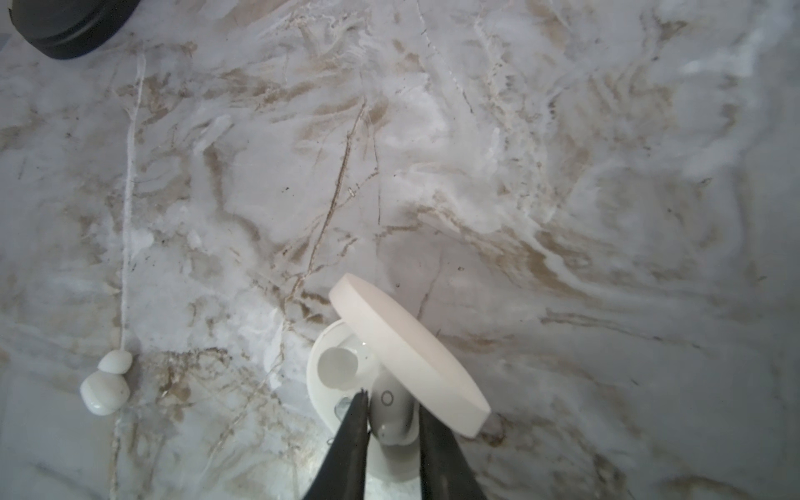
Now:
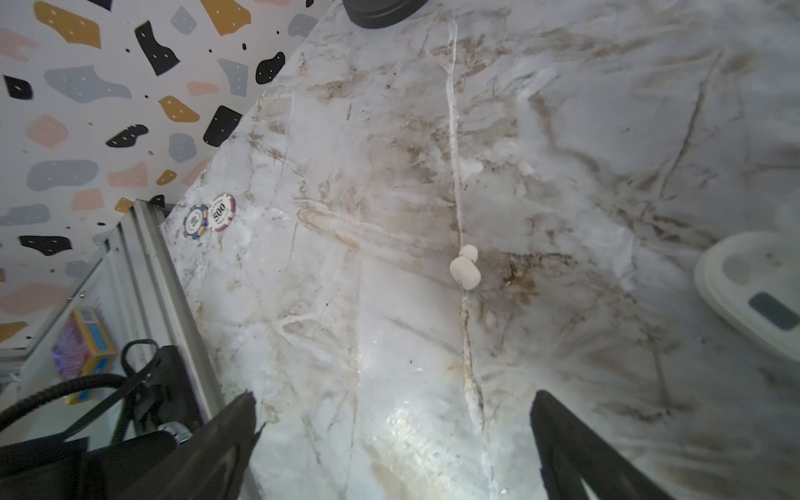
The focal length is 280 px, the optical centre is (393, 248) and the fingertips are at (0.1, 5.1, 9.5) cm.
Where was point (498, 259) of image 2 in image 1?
[157, 361]
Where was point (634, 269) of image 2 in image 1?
[281, 360]
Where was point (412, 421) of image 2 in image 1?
out of view
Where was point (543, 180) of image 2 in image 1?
[209, 253]
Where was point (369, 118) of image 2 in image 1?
[43, 177]
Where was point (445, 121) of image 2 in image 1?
[122, 180]
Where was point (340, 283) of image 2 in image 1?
out of view
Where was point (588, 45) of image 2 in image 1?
[261, 90]
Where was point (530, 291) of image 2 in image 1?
[184, 401]
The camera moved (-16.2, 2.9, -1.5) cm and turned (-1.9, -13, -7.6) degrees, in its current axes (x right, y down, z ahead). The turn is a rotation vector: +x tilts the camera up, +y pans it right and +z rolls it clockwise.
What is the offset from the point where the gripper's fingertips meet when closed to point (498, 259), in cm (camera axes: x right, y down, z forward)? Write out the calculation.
In image 1: (157, 361)
Lens distortion: small
Corrected for the turn = (157, 361) rotated by (1.9, 13, 7.6) degrees = (241, 312)
Parallax in x = 241 - 498 = -257 px
Pixels from centre = 241 - 393 = -152 px
Depth = (focal length · move right - pixels from centre · move ahead) / parallax = (280 · (-16.2) - (-152) · (-1.5)) / (-257) = (-4536 - 228) / (-257) = -4764 / (-257) = 18.5 cm
Right of the camera = (x - centre x) · depth / focal length = (498 - 393) · 18.5 / 280 = 6.9 cm
Down from the camera = (y - centre y) · depth / focal length = (259 - 248) · 18.5 / 280 = 0.7 cm
From the fingertips = (right, down, depth) - fingertips = (6.9, 0.7, 18.5) - (0.1, 5.1, 9.5) = (6.8, -4.4, 9.0) cm
Is that point where the fingertips would close? no
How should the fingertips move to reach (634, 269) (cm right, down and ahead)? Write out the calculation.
In image 1: (281, 360)
Lens distortion: small
Corrected for the turn = (281, 360) rotated by (1.9, 13, 7.6) degrees = (338, 332)
Parallax in x = 338 - 634 = -296 px
Pixels from centre = 338 - 393 = -55 px
Depth = (focal length · move right - pixels from centre · move ahead) / parallax = (280 · (-16.2) - (-55) · (-1.5)) / (-296) = (-4536 - 82.5) / (-296) = -4618.5 / (-296) = 15.6 cm
Right of the camera = (x - centre x) · depth / focal length = (634 - 393) · 15.6 / 280 = 13.4 cm
Down from the camera = (y - centre y) · depth / focal length = (269 - 248) · 15.6 / 280 = 1.2 cm
From the fingertips = (right, down, depth) - fingertips = (13.4, 1.2, 15.6) - (0.1, 5.1, 9.5) = (13.3, -3.9, 6.1) cm
Is that point where the fingertips would close? no
